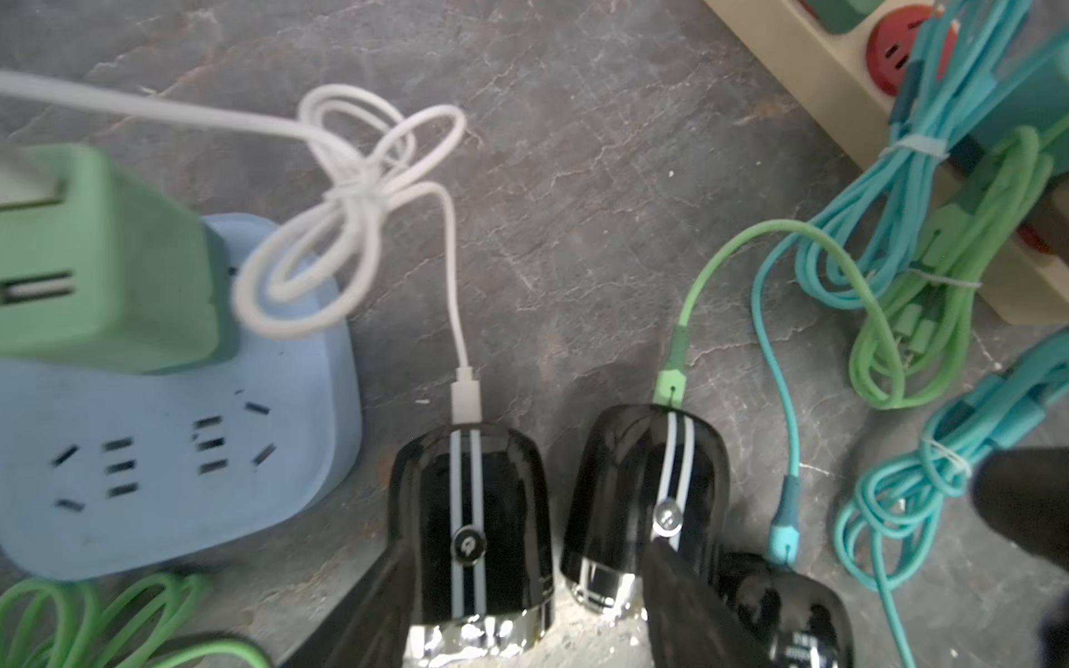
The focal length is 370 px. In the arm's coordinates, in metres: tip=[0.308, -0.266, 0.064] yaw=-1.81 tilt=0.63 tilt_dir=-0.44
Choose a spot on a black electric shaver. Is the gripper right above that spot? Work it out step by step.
Black electric shaver: pixel (655, 474)
Where the gripper would land: (519, 516)
Offset right in the picture ≈ 0.047 m
Offset up in the picture ≈ 0.011 m
Picture right, in the arm's axes = (cos(yaw), sin(yaw)) = (cos(-1.81), sin(-1.81)) = (-0.237, -0.972)
Picture up, in the arm's axes = (-sin(yaw), cos(yaw)) = (0.972, -0.237)
Move = offset right × picture right + offset up × picture up = 0.047 × (-0.237, -0.972) + 0.011 × (0.972, -0.237) = (0.000, -0.048) m
New position = tip + move = (0.308, -0.266) + (0.000, -0.048) = (0.308, -0.314) m
Length of the move = √(0.000² + (-0.048)²) = 0.048 m
Lined up (within 0.02 m)? 0.048 ≥ 0.02, so no
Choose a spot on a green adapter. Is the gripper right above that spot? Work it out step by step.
Green adapter: pixel (113, 260)
Where the gripper would land: (519, 516)
Offset right in the picture ≈ -0.092 m
Offset up in the picture ≈ 0.063 m
Picture right, in the arm's axes = (cos(yaw), sin(yaw)) = (cos(-1.81), sin(-1.81)) = (-0.237, -0.972)
Picture up, in the arm's axes = (-sin(yaw), cos(yaw)) = (0.972, -0.237)
Move = offset right × picture right + offset up × picture up = -0.092 × (-0.237, -0.972) + 0.063 × (0.972, -0.237) = (0.083, 0.074) m
New position = tip + move = (0.308, -0.266) + (0.083, 0.074) = (0.391, -0.192) m
Length of the move = √(0.083² + 0.074²) = 0.111 m
Lined up (within 0.02 m)? 0.111 ≥ 0.02, so no
